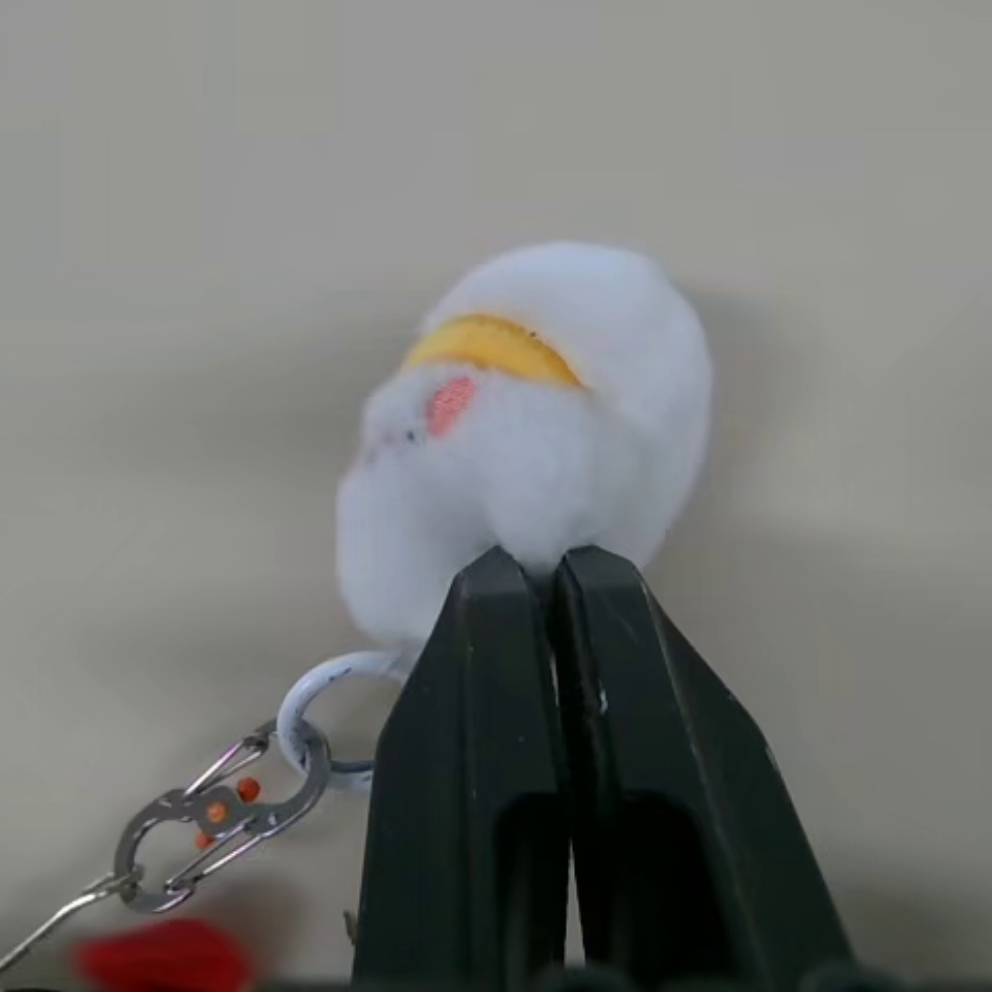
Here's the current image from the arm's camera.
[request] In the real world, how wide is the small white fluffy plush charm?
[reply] 53 millimeters
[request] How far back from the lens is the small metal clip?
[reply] 118 millimeters
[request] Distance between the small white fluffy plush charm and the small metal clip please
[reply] 75 millimeters
